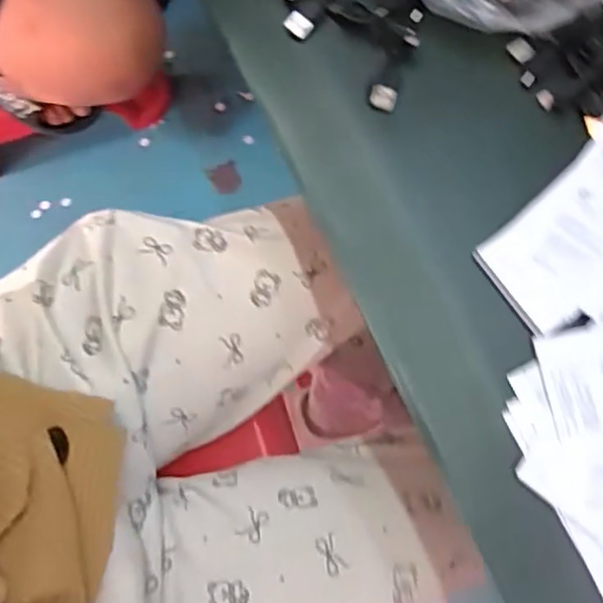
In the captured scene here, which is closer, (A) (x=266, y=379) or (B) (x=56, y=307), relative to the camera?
(B) (x=56, y=307)

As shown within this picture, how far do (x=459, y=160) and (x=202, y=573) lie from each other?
0.322 m

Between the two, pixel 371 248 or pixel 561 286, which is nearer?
pixel 561 286

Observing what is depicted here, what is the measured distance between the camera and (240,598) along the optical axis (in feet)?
1.607

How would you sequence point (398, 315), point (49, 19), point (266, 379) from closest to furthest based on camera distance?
point (398, 315) → point (266, 379) → point (49, 19)

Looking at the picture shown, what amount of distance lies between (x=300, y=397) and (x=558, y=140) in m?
0.547

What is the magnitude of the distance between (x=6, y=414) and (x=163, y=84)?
37.11 inches

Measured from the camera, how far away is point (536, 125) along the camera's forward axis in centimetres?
37.3

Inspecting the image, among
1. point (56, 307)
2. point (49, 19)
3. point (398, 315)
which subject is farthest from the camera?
point (49, 19)

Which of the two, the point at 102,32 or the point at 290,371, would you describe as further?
the point at 102,32

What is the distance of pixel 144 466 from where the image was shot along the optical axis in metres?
0.516

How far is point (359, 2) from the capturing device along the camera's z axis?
389 millimetres

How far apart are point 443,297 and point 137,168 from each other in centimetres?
94.1

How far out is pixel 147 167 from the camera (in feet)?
3.975

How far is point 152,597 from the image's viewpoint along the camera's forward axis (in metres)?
0.486

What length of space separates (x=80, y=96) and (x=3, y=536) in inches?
18.18

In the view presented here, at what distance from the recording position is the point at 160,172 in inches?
47.52

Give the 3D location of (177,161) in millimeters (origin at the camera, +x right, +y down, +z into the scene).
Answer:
(-220, -260, 1207)

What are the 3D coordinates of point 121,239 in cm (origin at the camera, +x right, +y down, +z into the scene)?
(-13.1, -5.1, 51.5)

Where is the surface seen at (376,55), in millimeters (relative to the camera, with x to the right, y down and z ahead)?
(46, -154, 390)

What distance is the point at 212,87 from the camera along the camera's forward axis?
4.046 ft

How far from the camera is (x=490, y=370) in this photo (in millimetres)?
369

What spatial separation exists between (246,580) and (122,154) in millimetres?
903
